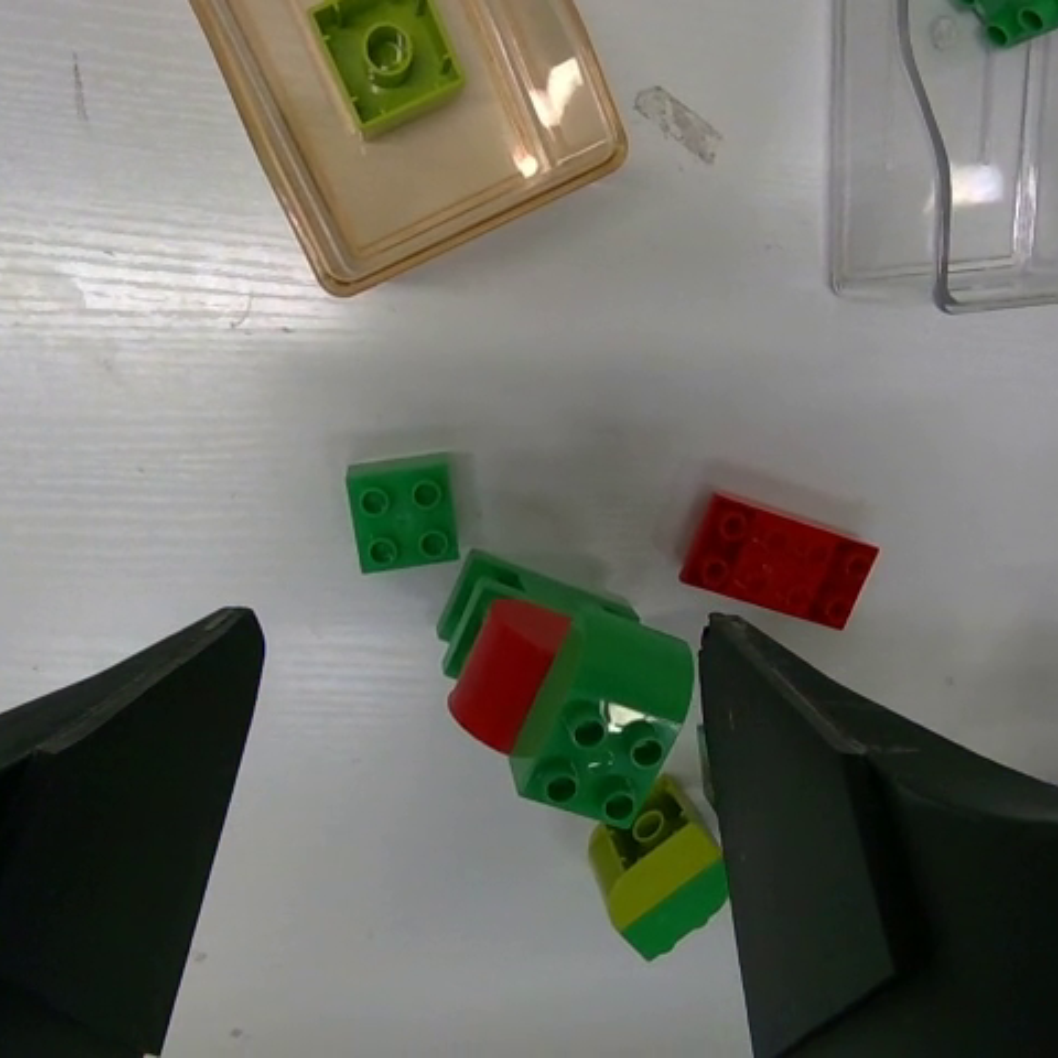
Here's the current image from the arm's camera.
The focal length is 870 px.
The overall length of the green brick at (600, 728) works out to 4.9 centimetres.
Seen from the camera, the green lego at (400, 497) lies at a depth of 26.7 centimetres.
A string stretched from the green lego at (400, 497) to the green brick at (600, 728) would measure 9.9 centimetres.
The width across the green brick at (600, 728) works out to 3.5 centimetres.
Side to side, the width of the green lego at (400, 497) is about 3.1 centimetres.
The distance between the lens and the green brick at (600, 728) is 21.0 centimetres.
